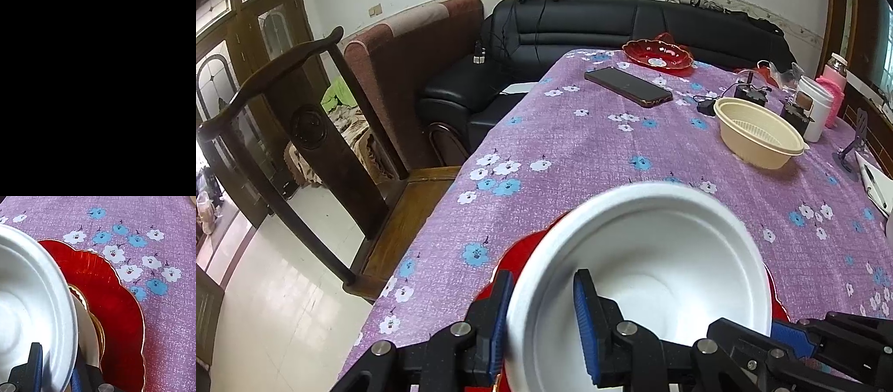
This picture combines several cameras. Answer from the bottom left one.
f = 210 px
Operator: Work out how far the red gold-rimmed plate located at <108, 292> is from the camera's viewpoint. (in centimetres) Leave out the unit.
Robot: 14.9
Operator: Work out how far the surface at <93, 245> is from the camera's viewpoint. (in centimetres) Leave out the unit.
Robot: 23.0
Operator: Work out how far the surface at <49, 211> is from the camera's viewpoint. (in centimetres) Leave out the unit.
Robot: 27.0
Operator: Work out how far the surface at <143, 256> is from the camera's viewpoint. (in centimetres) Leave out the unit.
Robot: 21.5
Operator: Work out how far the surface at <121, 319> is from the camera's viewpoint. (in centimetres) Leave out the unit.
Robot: 13.8
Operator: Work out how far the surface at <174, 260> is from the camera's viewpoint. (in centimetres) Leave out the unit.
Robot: 20.8
